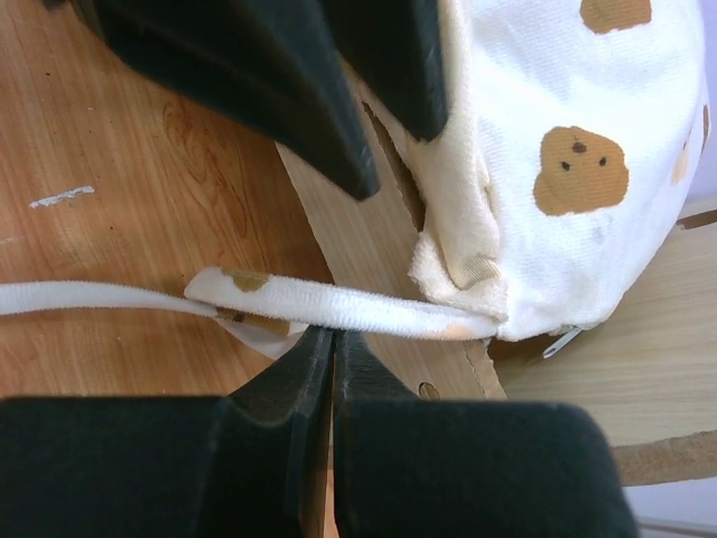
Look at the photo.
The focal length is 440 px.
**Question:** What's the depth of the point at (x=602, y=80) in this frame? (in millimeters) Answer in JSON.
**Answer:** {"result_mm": 165}

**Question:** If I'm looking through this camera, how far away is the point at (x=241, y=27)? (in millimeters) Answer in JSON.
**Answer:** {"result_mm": 86}

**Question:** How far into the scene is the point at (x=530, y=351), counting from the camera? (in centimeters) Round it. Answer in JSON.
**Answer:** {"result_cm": 19}

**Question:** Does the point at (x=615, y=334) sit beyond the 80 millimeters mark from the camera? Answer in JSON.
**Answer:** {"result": true}

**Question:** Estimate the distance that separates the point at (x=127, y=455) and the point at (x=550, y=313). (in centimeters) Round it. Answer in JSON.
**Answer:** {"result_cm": 15}

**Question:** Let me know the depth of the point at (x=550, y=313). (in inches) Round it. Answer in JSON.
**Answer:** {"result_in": 6}

